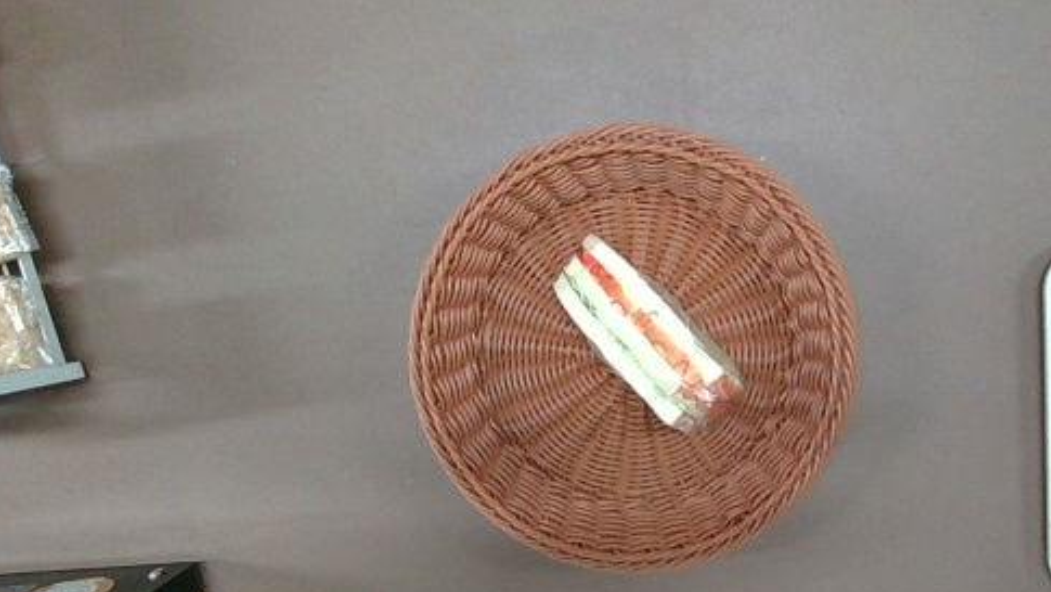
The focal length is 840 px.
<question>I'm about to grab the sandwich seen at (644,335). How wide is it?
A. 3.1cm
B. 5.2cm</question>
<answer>B</answer>
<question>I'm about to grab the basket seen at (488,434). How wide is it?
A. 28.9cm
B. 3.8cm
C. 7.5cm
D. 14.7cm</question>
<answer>A</answer>
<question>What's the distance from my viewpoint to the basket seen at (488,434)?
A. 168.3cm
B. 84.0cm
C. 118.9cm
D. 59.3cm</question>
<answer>D</answer>
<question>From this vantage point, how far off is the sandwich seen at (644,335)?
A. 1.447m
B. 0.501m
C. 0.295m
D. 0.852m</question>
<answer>B</answer>
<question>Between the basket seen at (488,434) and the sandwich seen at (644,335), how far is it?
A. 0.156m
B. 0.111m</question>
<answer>A</answer>
